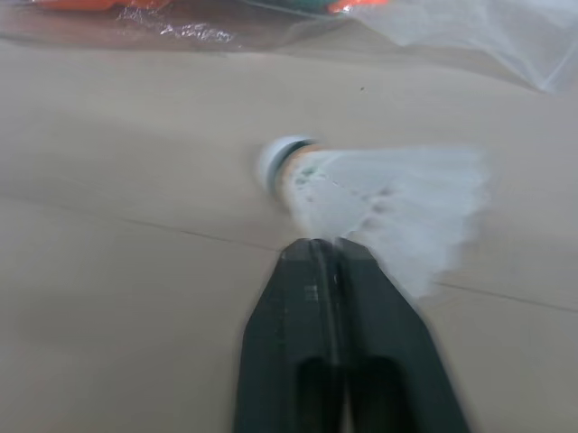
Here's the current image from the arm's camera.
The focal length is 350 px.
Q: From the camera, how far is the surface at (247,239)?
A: 121 mm
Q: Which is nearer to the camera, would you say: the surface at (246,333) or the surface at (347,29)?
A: The surface at (246,333)
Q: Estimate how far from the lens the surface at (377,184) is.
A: 125 mm
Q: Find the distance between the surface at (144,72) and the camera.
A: 186 mm
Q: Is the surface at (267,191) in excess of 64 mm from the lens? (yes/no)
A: Yes
